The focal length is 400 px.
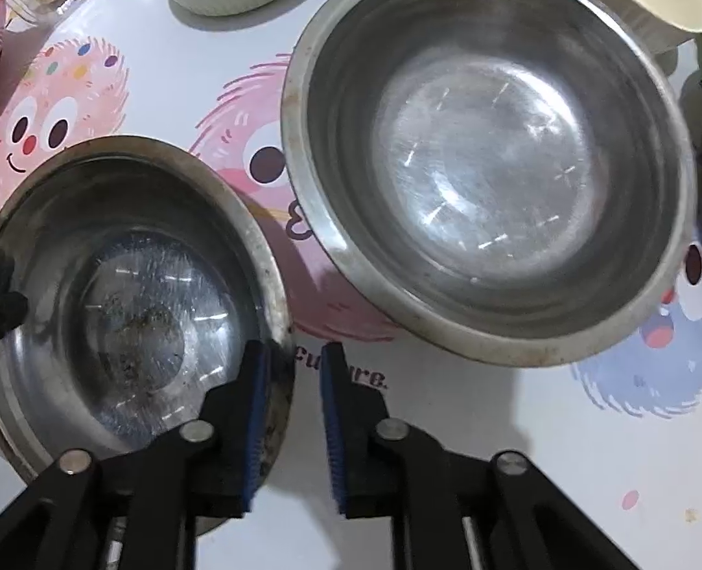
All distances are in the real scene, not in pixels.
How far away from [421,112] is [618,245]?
117 mm

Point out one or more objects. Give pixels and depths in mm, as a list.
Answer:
- larger steel bowl (483, 151): 184 mm
- stained steel bowl (127, 299): 178 mm

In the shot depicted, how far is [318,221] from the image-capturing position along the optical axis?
134mm

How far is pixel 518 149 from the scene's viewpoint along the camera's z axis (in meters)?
0.183

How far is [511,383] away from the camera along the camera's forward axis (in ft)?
0.579

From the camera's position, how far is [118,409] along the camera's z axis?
17.1 cm

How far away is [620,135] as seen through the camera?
0.157 meters

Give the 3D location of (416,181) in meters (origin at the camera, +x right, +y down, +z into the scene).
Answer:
(0.032, -0.049, 0.185)

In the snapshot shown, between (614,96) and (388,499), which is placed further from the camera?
(614,96)

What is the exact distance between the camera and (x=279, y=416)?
0.421 ft

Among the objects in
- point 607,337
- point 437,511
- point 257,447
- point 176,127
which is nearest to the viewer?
point 437,511

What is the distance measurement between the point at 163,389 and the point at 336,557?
127mm

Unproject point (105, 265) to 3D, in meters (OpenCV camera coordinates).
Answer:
(-0.127, -0.008, 0.180)

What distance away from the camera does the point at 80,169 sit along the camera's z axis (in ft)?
0.470

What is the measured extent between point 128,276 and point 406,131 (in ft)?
0.519

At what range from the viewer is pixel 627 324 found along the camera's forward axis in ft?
0.408

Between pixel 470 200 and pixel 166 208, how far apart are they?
0.464ft

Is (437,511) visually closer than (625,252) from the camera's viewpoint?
Yes
